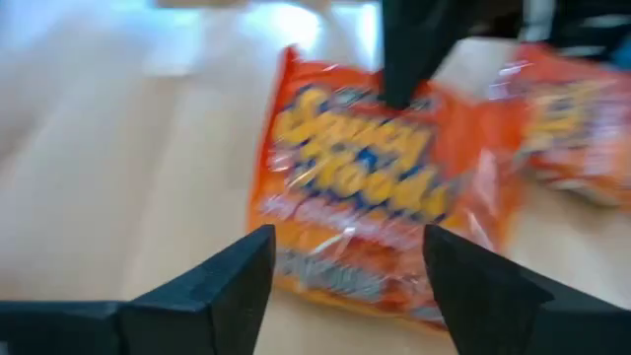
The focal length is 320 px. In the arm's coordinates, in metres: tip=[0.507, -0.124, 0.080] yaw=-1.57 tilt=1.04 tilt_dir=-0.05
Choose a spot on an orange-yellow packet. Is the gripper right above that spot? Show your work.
Orange-yellow packet: pixel (570, 94)
Where the gripper would land: (333, 281)
Gap right in the picture ≈ 0.175 m
Gap up in the picture ≈ 0.140 m
Picture right, in the arm's axes = (cos(yaw), sin(yaw)) = (cos(-1.57), sin(-1.57)) = (0.001, -1.000)
Picture up, in the arm's axes = (-sin(yaw), cos(yaw)) = (1.000, 0.001)
Move = gap right · picture right + gap up · picture up = 0.175 · (0.001, -1.000) + 0.140 · (1.000, 0.001) = (0.140, -0.175) m
Target = tip + move = (0.507, -0.124) + (0.140, -0.175) = (0.647, -0.299) m
Distance to move = √(0.140² + (-0.175)²) = 0.224 m
Lined up (within 0.02 m)? 0.224 ≥ 0.02, so no
